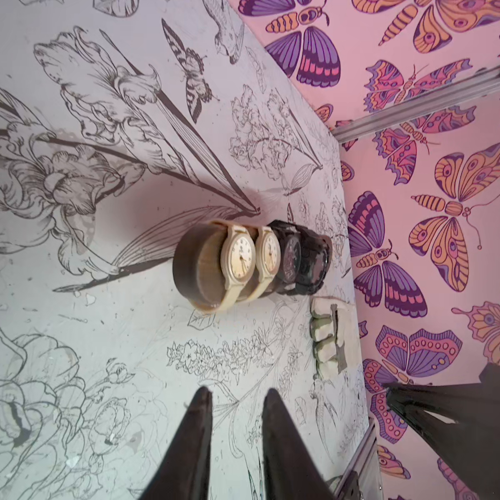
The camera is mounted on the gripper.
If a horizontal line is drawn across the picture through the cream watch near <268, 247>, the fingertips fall below it.
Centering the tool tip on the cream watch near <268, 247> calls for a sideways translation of 21 millimetres right.
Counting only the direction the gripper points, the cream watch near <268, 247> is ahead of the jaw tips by 128 millimetres.
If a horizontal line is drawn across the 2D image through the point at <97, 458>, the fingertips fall above it.
